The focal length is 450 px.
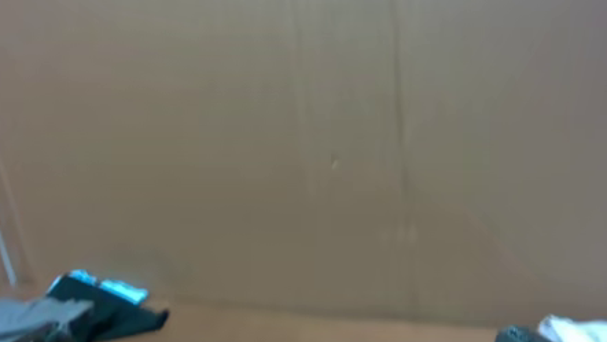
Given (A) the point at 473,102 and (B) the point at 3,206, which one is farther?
(B) the point at 3,206

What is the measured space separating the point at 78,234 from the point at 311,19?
2.032ft

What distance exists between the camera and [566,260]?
57.9 cm

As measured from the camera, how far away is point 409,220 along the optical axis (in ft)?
2.078

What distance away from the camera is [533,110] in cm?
54.8

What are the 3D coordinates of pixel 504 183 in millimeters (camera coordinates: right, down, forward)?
(257, 16, 581)

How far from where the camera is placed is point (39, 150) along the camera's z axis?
2.743 ft

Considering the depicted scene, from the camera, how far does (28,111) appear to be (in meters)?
0.818

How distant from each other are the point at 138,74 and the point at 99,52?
82 millimetres

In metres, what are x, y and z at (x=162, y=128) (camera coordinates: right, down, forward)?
(-0.232, -0.070, 0.727)

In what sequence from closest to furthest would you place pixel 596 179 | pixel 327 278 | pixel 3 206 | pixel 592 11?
pixel 592 11, pixel 596 179, pixel 327 278, pixel 3 206

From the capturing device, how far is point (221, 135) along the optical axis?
0.695 m

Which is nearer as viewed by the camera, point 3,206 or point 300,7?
point 300,7

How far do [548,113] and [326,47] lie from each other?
0.286 m

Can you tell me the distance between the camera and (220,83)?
67.2cm

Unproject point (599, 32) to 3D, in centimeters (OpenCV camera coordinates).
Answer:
(32.6, -15.3, 50.7)

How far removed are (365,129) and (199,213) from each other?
319 millimetres

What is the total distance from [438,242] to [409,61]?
0.822 feet

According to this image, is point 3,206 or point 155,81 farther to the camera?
point 3,206

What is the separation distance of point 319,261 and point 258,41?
34.2 centimetres

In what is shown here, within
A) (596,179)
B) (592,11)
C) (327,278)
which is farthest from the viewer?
(327,278)

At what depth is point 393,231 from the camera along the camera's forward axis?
0.645 meters

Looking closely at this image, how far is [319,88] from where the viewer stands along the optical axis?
2.052ft
